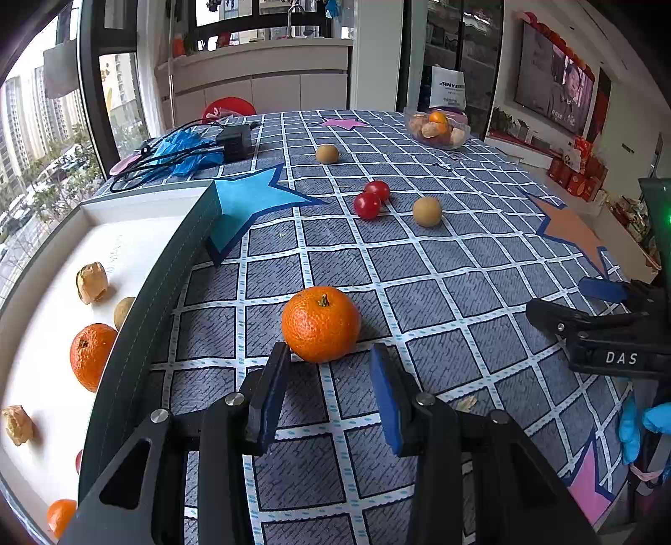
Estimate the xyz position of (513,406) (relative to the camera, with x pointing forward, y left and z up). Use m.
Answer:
(0.102, -0.100, -0.065)

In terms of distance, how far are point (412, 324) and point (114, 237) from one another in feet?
0.902

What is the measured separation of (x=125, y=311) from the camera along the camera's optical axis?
10.9cm

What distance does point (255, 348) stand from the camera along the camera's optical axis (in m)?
0.129

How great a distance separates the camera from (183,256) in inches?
6.03

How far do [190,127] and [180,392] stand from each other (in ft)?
1.643

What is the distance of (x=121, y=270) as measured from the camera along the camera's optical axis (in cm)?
15.9

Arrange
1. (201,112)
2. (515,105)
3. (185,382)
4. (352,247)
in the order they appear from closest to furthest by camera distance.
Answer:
(185,382)
(352,247)
(201,112)
(515,105)

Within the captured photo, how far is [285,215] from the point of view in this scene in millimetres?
204

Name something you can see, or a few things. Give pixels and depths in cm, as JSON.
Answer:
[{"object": "brown fruit", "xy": [427, 212], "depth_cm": 18.8}]

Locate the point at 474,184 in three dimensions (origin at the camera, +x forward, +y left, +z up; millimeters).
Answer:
(274, -185, 131)

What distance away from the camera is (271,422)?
0.073 meters

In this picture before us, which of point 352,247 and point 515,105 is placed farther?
point 515,105

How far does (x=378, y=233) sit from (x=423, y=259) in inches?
1.62

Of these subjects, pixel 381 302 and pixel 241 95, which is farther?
pixel 241 95

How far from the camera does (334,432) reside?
10.1 cm

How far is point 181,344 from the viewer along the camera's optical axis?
127mm

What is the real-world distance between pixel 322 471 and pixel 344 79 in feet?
5.542
